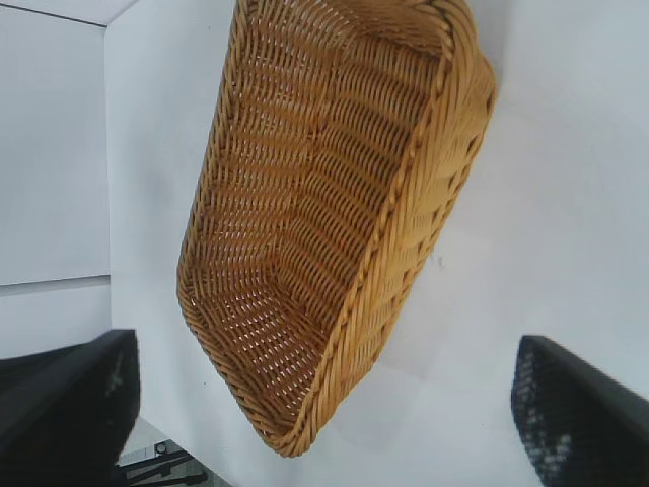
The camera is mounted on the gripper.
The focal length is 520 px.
Depth estimate for pixel (187, 146), please. (Unit: centimeters) A rough figure will do.

59 cm

Depth estimate for pixel (383, 123), please. (Unit: centimeters) A rough figure will do.

36 cm

Depth estimate for pixel (557, 270), please. (Unit: centimeters) A rough figure will do.

28 cm

Depth estimate for pixel (405, 62), please. (Unit: centimeters) A rough figure will do.

35 cm

Depth estimate for pixel (171, 373), please. (Unit: centimeters) A rough figure will do.

64 cm

Depth estimate for pixel (422, 448), please. (Unit: centimeters) A rough figure will do.

35 cm

